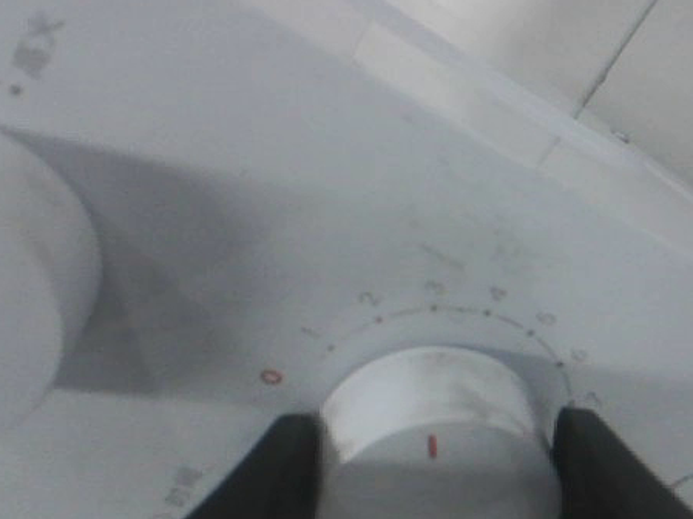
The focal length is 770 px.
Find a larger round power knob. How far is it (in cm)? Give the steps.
Pixel: (14, 249)
Edge pixels: (15, 142), (15, 424)
Apparent size = 424 − 142 = 282 px
Real size ≈ 3.4 cm
Depth = focal length × real size / apparent size = 770 × 3.4 / 282 = 9.3 cm
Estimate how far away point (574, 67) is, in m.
0.401
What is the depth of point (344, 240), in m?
0.108
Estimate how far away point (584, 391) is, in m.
0.127
